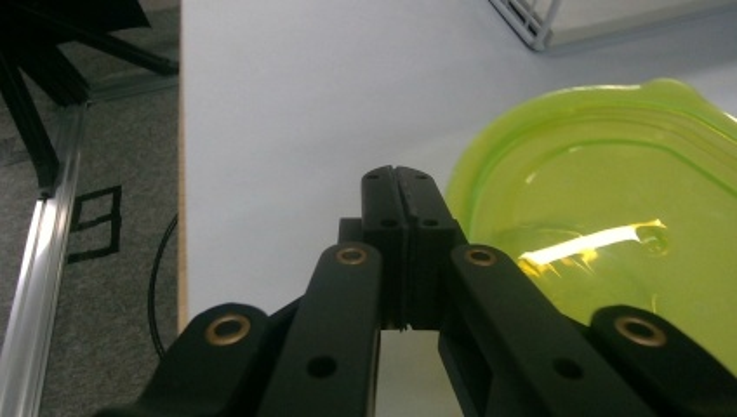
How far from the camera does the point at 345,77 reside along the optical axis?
0.215 metres

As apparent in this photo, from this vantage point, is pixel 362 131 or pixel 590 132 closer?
pixel 590 132

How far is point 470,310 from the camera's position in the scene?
0.068 meters

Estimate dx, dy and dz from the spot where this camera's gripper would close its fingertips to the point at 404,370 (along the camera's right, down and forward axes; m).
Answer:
(0.003, 0.057, 0.026)

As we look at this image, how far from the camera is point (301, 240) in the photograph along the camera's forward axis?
163 millimetres

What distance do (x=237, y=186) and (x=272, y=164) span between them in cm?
2.0

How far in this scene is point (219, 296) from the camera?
15.5 centimetres

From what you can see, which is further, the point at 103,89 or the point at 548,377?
the point at 103,89

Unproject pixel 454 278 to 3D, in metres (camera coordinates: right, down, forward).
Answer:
(0.017, 0.014, 0.075)

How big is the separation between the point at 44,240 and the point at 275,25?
47.75 inches

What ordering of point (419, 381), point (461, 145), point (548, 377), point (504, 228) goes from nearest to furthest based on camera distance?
1. point (548, 377)
2. point (419, 381)
3. point (504, 228)
4. point (461, 145)

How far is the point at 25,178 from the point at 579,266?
1559 mm

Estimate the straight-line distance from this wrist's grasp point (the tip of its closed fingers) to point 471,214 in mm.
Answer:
53

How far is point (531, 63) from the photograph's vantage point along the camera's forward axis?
0.215m

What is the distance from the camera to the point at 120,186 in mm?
1146

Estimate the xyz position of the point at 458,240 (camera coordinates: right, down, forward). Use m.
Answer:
(0.021, 0.007, 0.087)

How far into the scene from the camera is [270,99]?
0.208m

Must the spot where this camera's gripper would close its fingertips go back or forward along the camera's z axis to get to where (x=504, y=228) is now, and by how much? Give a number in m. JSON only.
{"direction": "forward", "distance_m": 0.045}

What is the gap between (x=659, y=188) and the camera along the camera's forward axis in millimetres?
163

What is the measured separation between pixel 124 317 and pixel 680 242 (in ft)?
3.674

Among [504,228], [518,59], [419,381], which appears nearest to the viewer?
[419,381]

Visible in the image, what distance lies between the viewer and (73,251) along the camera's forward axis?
1.047 meters

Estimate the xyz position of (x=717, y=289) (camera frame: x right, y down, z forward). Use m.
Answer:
(0.129, 0.030, 0.139)

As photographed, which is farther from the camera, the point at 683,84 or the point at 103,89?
the point at 103,89

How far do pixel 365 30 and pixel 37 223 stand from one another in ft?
4.278

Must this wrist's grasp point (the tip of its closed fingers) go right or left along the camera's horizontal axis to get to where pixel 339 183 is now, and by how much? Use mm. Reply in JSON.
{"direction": "left", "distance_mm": 23}

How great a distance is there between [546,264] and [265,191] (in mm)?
125
